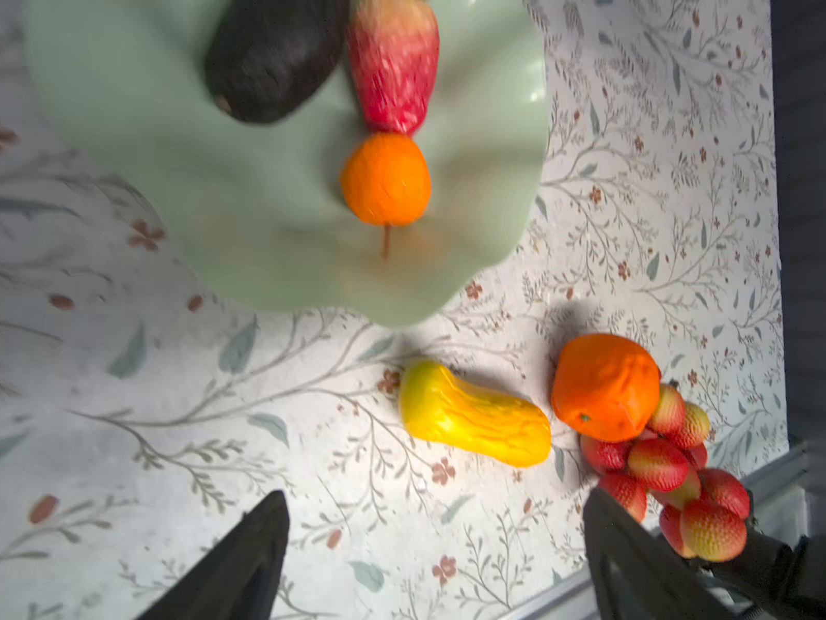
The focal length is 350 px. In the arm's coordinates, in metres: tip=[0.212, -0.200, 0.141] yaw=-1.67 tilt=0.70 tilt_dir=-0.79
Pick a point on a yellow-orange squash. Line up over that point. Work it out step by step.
Yellow-orange squash: pixel (472, 421)
Going straight down, the gripper lands at: (329, 412)
Gap right in the picture ≈ 0.074 m
Gap up in the picture ≈ -0.006 m
Picture right, in the arm's axes = (cos(yaw), sin(yaw)) = (cos(-1.67), sin(-1.67)) = (-0.099, -0.995)
Picture up, in the arm's axes = (-sin(yaw), cos(yaw)) = (0.995, -0.099)
Move = gap right × picture right + gap up × picture up = 0.074 × (-0.099, -0.995) + (-0.006) × (0.995, -0.099) = (-0.013, -0.073) m
Goal = tip + move = (0.212, -0.200) + (-0.013, -0.073) = (0.199, -0.273) m
Length of the move = √((-0.013)² + (-0.073)²) = 0.074 m
Lined up before moving (within 0.02 m)? 0.074 ≥ 0.02, so no
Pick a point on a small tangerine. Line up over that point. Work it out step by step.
Small tangerine: pixel (384, 180)
Going straight down, the gripper lands at: (329, 412)
Gap right in the picture ≈ 0.018 m
Gap up in the picture ≈ 0.119 m
Picture right, in the arm's axes = (cos(yaw), sin(yaw)) = (cos(-1.67), sin(-1.67)) = (-0.099, -0.995)
Picture up, in the arm's axes = (-sin(yaw), cos(yaw)) = (0.995, -0.099)
Move = gap right × picture right + gap up × picture up = 0.018 × (-0.099, -0.995) + 0.119 × (0.995, -0.099) = (0.117, -0.030) m
Goal = tip + move = (0.212, -0.200) + (0.117, -0.030) = (0.329, -0.230) m
Length of the move = √(0.117² + (-0.030)²) = 0.121 m
Lined up before moving (within 0.02 m)? 0.121 ≥ 0.02, so no
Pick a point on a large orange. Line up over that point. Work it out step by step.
Large orange: pixel (605, 386)
Going straight down, the gripper lands at: (329, 412)
Gap right in the picture ≈ 0.175 m
Gap up in the picture ≈ 0.007 m
Picture right, in the arm's axes = (cos(yaw), sin(yaw)) = (cos(-1.67), sin(-1.67)) = (-0.099, -0.995)
Picture up, in the arm's axes = (-sin(yaw), cos(yaw)) = (0.995, -0.099)
Move = gap right × picture right + gap up × picture up = 0.175 × (-0.099, -0.995) + 0.007 × (0.995, -0.099) = (-0.010, -0.175) m
Goal = tip + move = (0.212, -0.200) + (-0.010, -0.175) = (0.202, -0.375) m
Length of the move = √((-0.010)² + (-0.175)²) = 0.175 m
Lined up before moving (within 0.02 m)? 0.175 ≥ 0.02, so no
